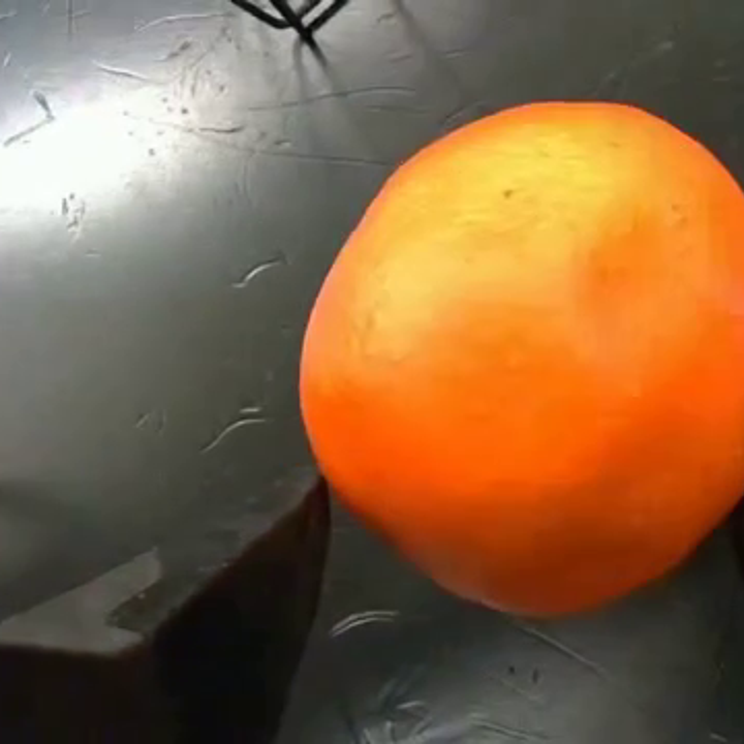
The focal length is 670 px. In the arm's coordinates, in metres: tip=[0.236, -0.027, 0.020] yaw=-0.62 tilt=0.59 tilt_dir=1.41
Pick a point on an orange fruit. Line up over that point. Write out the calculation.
Orange fruit: pixel (544, 348)
Going straight down, the gripper lands at: (533, 495)
Offset right in the image ≈ 0.007 m
Offset up in the image ≈ 0.017 m
Image right, in the arm's axes = (cos(yaw), sin(yaw)) = (cos(-0.62), sin(-0.62)) = (0.814, -0.581)
Image up, in the arm's axes = (-sin(yaw), cos(yaw)) = (0.581, 0.814)
Move = offset right × image right + offset up × image up = 0.007 × (0.814, -0.581) + 0.017 × (0.581, 0.814) = (0.016, 0.010) m
Target = tip + move = (0.236, -0.027) + (0.016, 0.010) = (0.252, -0.017) m
Distance to move = √(0.016² + 0.010²) = 0.019 m
Already lined up (within 0.02 m)? 0.019 < 0.02, so yes
